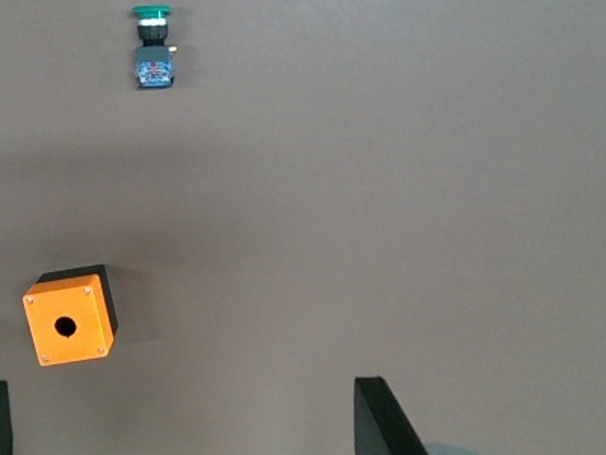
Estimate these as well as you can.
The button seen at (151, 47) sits 56.7 cm from the camera.
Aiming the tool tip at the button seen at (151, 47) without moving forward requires 5.2 cm left and 13.6 cm up.
